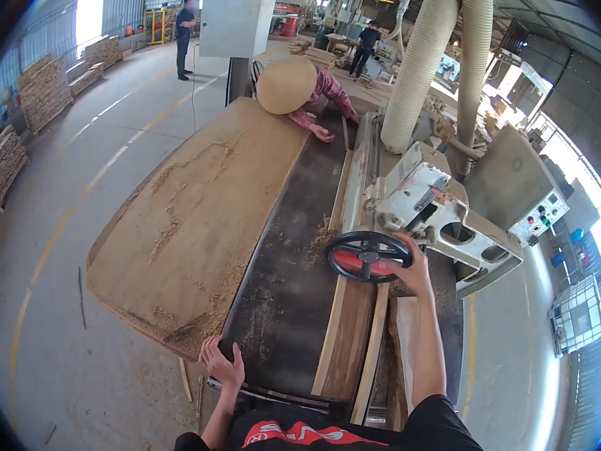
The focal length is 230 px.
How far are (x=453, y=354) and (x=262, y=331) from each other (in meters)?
0.724

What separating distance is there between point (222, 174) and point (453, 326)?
1134 millimetres

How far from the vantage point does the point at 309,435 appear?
233mm

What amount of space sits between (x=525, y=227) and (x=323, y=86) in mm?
1312

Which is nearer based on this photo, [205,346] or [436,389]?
[436,389]

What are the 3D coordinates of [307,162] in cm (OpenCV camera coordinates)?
(2.9, -29.0, 103.1)

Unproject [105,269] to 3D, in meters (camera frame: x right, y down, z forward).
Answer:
(-0.645, 0.134, 0.546)

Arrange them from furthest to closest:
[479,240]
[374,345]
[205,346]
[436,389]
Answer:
[479,240] > [374,345] > [205,346] > [436,389]

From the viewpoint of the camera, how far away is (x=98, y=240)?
0.604 m

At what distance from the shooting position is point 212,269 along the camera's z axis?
678 mm

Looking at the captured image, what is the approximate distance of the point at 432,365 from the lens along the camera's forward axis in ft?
1.135

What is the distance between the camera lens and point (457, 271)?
852 mm

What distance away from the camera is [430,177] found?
0.516 metres

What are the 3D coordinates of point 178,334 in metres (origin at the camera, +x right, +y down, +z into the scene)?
(-0.350, 0.304, 0.538)

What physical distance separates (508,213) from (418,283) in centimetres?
66.5

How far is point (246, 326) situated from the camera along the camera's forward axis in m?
0.596

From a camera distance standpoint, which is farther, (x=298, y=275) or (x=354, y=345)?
(x=298, y=275)

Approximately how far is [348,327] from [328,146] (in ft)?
2.808

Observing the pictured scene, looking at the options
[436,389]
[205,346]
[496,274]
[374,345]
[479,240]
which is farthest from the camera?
[496,274]

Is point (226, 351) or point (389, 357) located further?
point (389, 357)

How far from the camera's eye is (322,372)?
54.1cm

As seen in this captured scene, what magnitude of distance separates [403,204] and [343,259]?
0.251 m

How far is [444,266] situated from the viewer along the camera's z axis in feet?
2.805
